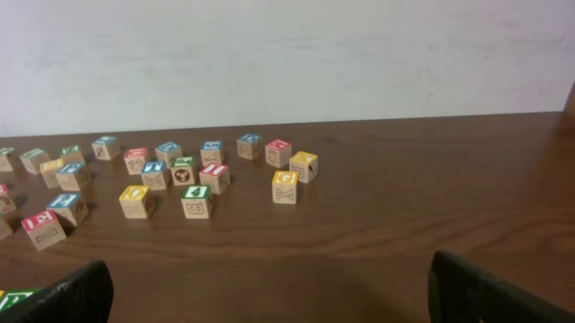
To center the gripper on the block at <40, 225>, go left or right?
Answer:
left
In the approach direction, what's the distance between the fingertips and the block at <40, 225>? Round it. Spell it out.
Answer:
twenty-one centimetres
